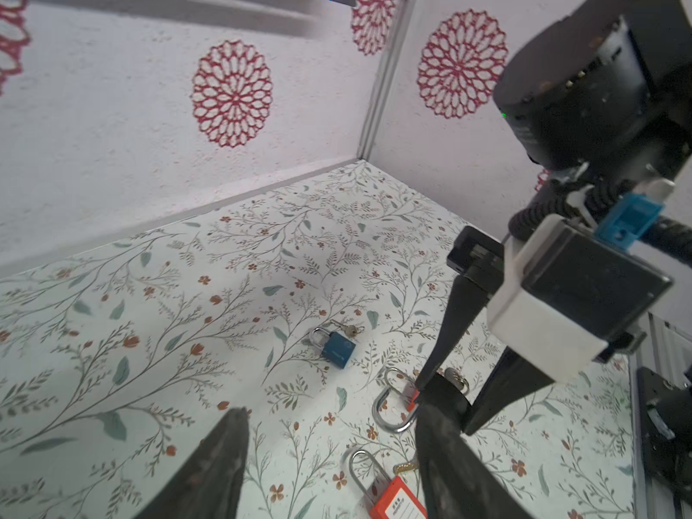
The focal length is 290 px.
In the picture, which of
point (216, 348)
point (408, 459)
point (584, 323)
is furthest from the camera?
point (216, 348)

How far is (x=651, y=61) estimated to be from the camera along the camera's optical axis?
5.73 inches

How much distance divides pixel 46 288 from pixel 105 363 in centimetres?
14.0

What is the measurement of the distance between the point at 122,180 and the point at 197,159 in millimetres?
125

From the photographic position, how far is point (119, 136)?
406 mm

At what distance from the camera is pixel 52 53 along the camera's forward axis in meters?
0.312

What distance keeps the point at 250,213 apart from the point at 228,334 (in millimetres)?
259

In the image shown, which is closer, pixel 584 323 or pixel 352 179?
pixel 584 323

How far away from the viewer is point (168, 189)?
509 mm

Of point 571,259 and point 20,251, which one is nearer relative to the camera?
point 571,259

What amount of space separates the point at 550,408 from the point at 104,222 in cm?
71.9

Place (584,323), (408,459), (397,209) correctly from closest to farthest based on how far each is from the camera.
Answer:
(584,323) < (408,459) < (397,209)

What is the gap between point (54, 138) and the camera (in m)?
0.351

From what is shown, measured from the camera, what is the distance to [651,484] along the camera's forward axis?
0.383m

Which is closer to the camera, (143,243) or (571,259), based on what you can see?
(571,259)

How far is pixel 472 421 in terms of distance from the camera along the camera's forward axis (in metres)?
0.189

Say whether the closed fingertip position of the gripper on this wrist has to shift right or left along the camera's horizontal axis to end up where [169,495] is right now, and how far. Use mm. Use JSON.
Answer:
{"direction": "left", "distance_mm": 28}

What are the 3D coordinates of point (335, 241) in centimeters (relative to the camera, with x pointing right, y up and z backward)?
(-2.3, 3.4, -56.4)

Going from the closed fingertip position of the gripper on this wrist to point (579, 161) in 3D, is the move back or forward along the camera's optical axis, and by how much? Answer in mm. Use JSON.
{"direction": "forward", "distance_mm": 73}

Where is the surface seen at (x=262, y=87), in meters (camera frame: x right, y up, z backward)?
(-0.162, 0.310, -0.549)

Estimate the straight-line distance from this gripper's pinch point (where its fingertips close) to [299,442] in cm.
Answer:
25.2

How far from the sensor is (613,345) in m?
0.104

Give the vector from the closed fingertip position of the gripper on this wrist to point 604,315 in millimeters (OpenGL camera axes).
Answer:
(87, 34, -1)

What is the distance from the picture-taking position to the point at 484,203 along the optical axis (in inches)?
30.96

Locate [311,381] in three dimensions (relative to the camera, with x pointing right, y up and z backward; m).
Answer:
(-0.044, -0.139, -0.356)

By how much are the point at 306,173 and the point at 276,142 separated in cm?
10.7

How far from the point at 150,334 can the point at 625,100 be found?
450 millimetres
